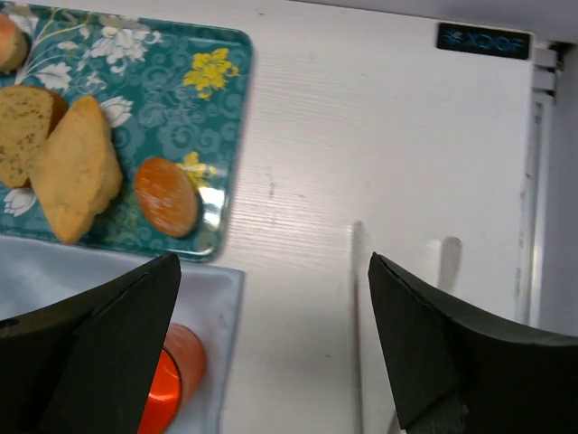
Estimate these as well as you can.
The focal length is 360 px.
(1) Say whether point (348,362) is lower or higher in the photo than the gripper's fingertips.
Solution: Point (348,362) is lower in the photo.
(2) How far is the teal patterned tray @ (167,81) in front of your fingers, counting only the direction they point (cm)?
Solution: The teal patterned tray @ (167,81) is 30.0 cm ahead.
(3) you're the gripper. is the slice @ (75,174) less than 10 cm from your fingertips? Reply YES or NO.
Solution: NO
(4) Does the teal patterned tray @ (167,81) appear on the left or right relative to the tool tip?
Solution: Left, as far as I can tell.
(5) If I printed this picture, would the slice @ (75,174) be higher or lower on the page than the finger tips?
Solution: In the picture, the slice @ (75,174) appears higher than the finger tips.
